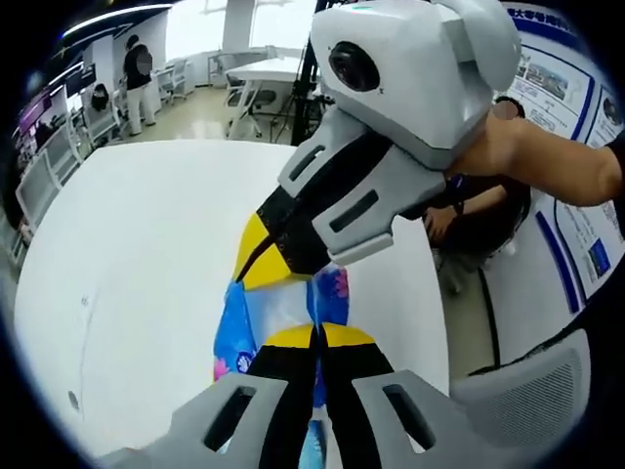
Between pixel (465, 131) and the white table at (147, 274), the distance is 364mm.
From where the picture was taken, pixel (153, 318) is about 191mm away.
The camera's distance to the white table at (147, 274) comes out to 224mm.
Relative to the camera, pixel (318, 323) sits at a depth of 117mm.
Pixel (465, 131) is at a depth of 50mm.
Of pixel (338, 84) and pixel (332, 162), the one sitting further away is pixel (332, 162).
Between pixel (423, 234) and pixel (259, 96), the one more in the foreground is pixel (423, 234).
